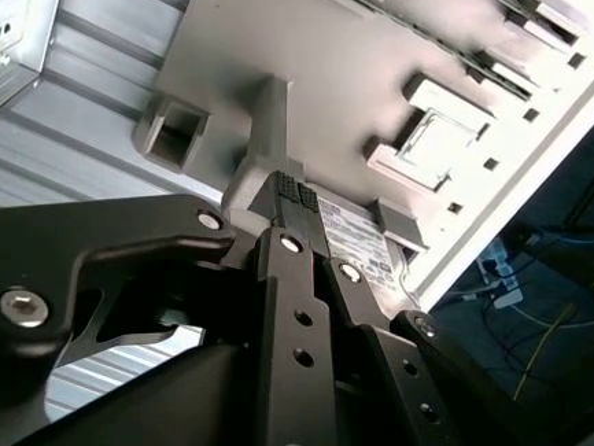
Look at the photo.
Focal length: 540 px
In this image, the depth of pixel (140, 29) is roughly 33.3 cm.
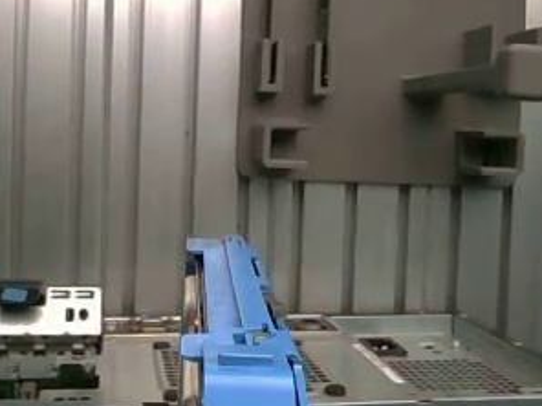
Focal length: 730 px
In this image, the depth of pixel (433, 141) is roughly 54.1 cm.
